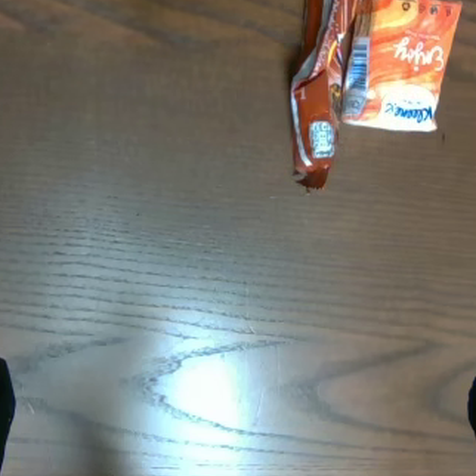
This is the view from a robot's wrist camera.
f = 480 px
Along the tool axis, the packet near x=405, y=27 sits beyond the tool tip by 20 centimetres.
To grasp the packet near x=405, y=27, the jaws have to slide right.
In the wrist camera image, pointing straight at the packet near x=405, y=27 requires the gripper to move up.
